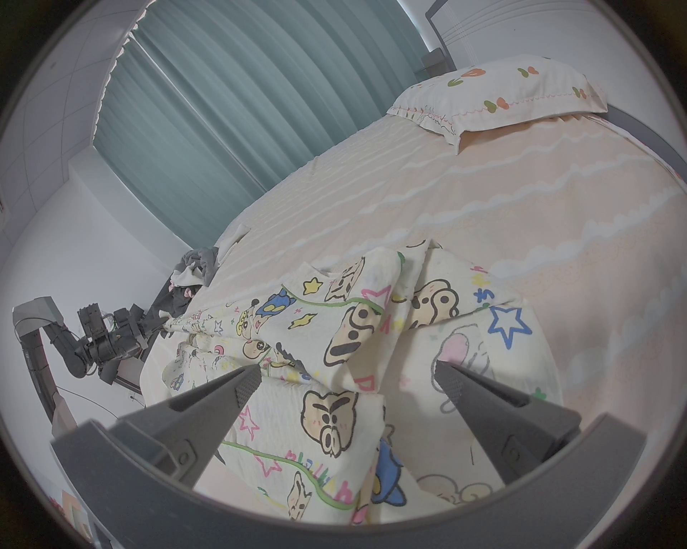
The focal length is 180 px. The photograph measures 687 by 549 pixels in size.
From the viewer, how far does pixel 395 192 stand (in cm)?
23.9

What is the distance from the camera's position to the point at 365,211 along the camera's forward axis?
25.0 centimetres

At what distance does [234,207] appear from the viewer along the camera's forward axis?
1675 mm

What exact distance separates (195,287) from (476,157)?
949 millimetres

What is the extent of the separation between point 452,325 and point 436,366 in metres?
0.03

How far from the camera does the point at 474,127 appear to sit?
0.18 m

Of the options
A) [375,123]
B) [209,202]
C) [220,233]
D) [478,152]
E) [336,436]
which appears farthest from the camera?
[220,233]

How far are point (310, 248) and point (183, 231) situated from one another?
274.0cm

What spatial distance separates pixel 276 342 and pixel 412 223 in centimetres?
16.9

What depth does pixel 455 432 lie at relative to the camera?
70 millimetres

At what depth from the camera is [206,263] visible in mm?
587

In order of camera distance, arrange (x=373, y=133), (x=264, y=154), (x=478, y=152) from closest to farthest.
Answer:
(x=478, y=152)
(x=373, y=133)
(x=264, y=154)

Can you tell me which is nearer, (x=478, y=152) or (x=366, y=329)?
(x=366, y=329)

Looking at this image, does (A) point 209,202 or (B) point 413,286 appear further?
(A) point 209,202

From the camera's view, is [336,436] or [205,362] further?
[205,362]

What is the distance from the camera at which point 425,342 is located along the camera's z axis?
0.361 feet

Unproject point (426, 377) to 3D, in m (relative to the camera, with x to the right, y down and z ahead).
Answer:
(0.050, 0.061, 0.096)

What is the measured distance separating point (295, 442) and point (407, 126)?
2.184ft

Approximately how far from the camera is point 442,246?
145 mm

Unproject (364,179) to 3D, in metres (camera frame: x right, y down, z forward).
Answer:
(0.040, -0.184, 0.332)

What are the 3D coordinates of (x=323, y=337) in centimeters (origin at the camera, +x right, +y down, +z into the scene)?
(-1.2, 3.7, 10.8)

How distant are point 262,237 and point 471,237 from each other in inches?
19.14

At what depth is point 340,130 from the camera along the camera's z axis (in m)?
1.13
